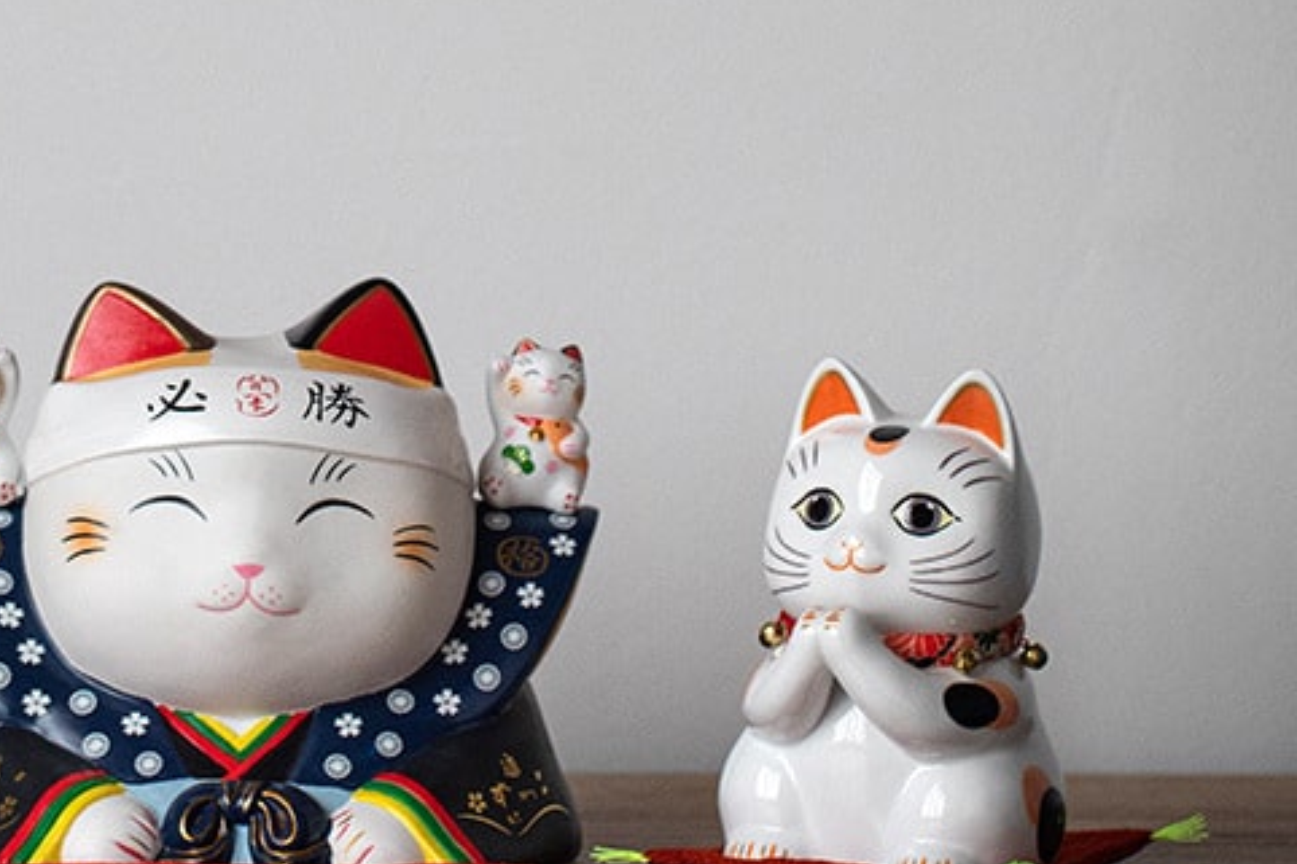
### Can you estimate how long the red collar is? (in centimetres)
about 6.3 centimetres

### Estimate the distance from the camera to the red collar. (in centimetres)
about 94.1 centimetres

